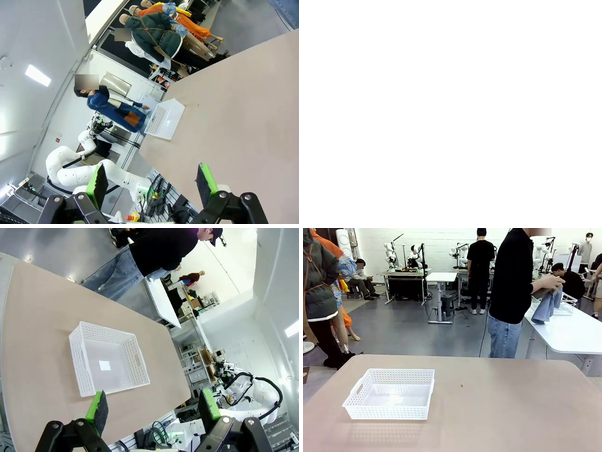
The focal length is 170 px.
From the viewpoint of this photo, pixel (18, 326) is 34 centimetres away.
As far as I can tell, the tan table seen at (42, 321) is 41 centimetres from the camera.
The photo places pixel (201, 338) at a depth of 403 centimetres.
